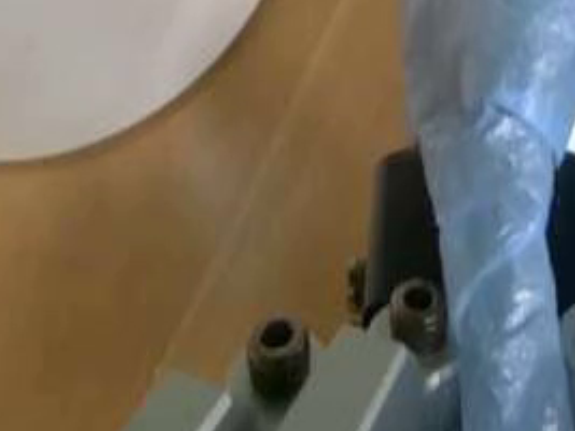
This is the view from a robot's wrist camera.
For this photo, is the spot at (1, 76) or the spot at (263, 188) closer to the camera?
A. the spot at (263, 188)
B. the spot at (1, 76)
Answer: B
From the camera's point of view, is the spot at (380, 59) more than 26 cm away?
A. Yes
B. No
Answer: A
How much distance lies between the spot at (281, 197) and the spot at (1, 76), point to point?
A. 68.2 cm
B. 32.6 cm
C. 15.6 cm
Answer: C
Not the pixel distance, the real one: how far is the spot at (37, 309) from the spot at (104, 192)?
A. 6.0 cm
B. 10.3 cm
Answer: A
